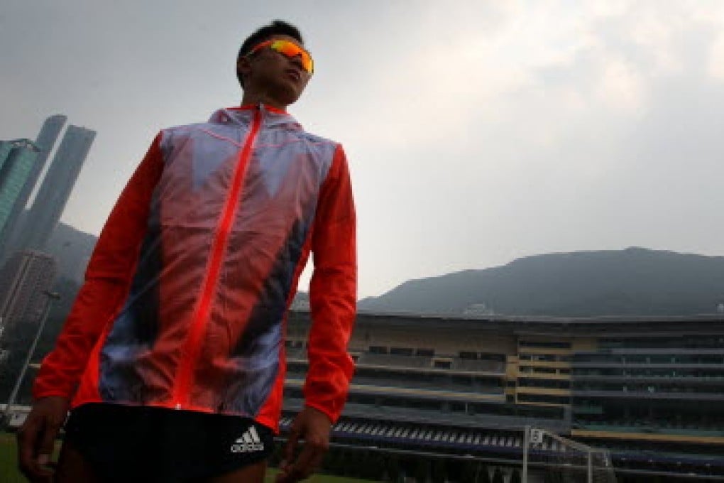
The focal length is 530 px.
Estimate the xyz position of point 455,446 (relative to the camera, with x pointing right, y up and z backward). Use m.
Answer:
(8.02, -17.59, -45.47)

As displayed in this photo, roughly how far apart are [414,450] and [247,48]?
48409mm

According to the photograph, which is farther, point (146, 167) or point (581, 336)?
point (581, 336)

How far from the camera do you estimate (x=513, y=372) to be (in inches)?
2026

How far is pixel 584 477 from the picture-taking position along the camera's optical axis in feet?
61.6

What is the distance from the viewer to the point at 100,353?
1.56m

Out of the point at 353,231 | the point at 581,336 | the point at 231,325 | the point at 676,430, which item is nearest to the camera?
the point at 231,325

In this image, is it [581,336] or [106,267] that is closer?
[106,267]

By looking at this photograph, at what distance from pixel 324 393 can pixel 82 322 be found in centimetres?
81

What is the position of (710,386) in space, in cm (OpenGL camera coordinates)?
(3043, -1262, -4625)

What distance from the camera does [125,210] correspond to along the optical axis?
6.27ft

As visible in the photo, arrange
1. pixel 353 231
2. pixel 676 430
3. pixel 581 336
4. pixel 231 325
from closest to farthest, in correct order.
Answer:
pixel 231 325
pixel 353 231
pixel 676 430
pixel 581 336

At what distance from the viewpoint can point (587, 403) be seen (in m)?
49.3

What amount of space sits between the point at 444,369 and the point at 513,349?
24.4 ft

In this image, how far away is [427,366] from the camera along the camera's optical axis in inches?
2116

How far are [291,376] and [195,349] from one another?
54.4 metres

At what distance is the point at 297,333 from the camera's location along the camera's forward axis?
192ft

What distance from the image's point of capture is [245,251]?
1.64m

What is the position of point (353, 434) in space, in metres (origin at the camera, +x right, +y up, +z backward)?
(-0.80, -17.29, -47.47)

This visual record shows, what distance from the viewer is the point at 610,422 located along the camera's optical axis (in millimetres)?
47938

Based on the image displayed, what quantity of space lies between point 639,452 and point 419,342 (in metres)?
22.3

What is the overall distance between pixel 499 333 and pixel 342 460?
23.2 meters

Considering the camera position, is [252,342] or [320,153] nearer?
[252,342]
